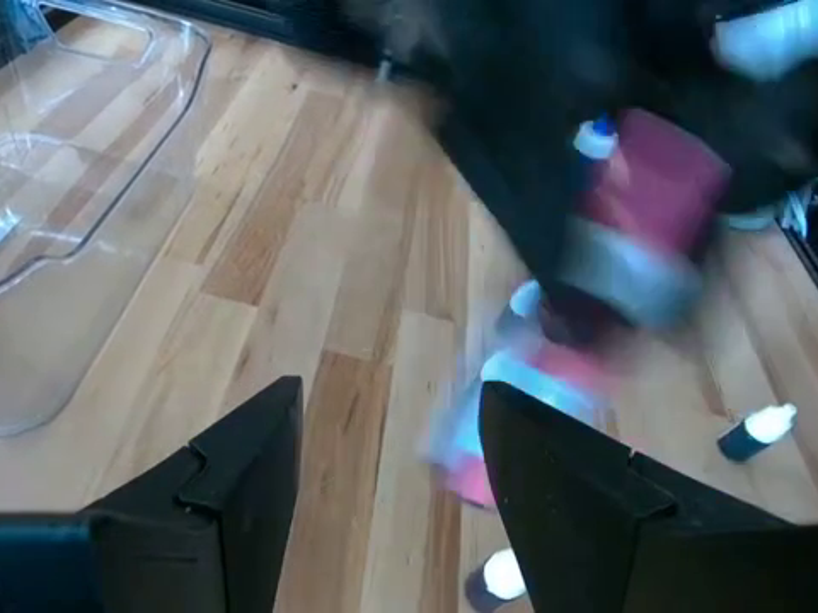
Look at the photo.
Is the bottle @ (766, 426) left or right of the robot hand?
Right
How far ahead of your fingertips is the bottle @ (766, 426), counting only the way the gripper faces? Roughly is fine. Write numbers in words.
Seven inches
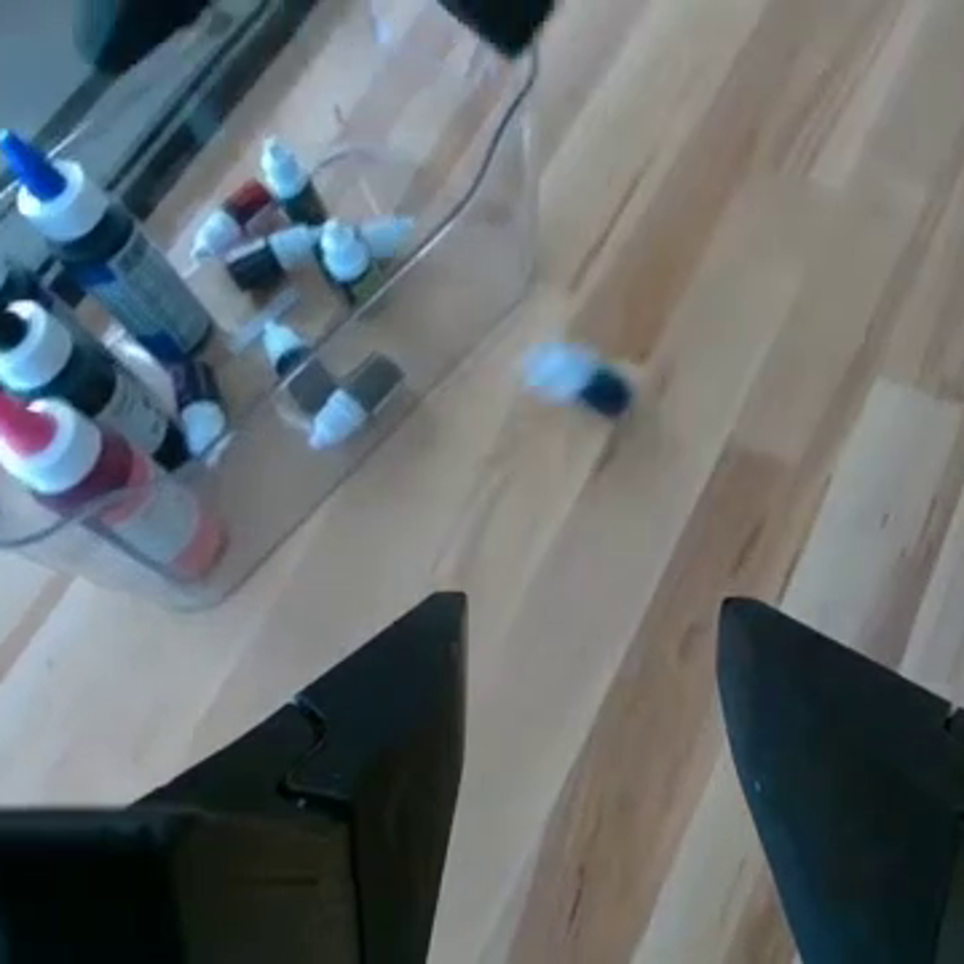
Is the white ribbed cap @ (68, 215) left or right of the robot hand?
Left
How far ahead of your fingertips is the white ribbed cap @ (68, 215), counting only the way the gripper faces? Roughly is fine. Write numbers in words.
Nine inches
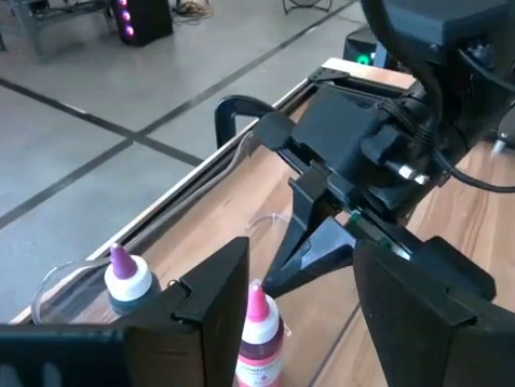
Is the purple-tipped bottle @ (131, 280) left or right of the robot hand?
Left
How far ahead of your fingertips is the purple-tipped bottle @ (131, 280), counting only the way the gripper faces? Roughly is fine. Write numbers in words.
Four inches
